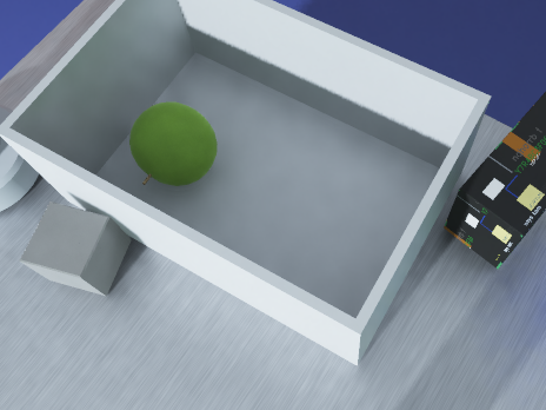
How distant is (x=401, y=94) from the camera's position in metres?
0.462

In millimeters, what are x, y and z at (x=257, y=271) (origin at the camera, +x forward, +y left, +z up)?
(377, 10, -43)

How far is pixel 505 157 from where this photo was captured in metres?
0.435

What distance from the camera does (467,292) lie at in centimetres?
47.4

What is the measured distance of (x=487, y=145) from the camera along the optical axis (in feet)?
1.734

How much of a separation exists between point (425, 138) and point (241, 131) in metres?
0.175

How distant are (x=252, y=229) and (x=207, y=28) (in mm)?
192

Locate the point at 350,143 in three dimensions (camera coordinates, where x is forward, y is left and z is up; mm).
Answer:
(543, -73, 58)

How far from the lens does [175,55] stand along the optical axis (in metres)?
0.580

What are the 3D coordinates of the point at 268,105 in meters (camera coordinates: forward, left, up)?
(0.570, 0.003, 0.097)

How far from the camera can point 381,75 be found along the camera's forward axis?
45.6 centimetres

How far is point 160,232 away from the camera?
0.430m

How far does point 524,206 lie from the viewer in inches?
16.39

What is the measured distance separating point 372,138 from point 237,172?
5.12 inches

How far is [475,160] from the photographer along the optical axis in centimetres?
52.3

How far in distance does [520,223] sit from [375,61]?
0.164 meters
